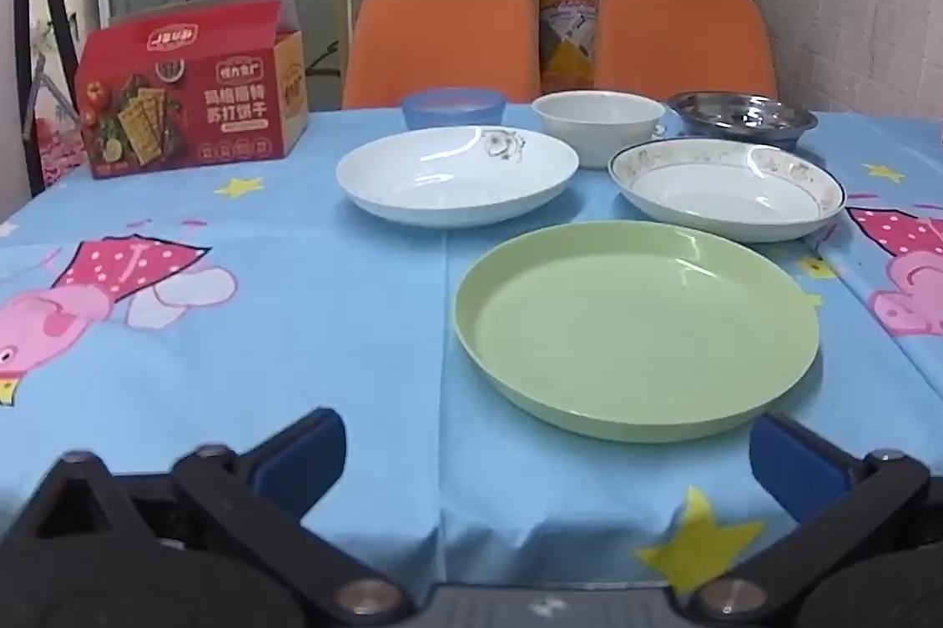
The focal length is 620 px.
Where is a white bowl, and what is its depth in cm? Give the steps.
Location: (744, 193)
Opposite edges: (610, 174), (843, 205)
Apparent size = √((843 - 610)² + (205 - 174)²) = 235 px
Physical size ≈ 17.0 cm
Depth = focal length · physical size / apparent size = 620 · 17.0 / 235 = 44.9 cm
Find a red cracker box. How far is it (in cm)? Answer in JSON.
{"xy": [184, 84], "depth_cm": 49.1}
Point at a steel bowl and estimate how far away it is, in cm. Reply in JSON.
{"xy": [791, 122], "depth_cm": 55.5}
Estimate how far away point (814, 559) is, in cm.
6.4
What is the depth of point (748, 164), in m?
0.498
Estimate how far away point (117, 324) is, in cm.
29.5
